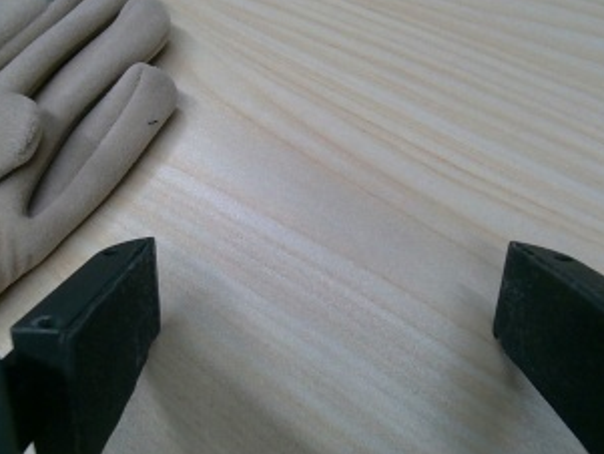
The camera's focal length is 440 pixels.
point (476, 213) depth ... 0.12 metres
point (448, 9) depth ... 0.16 metres
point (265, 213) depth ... 0.12 metres
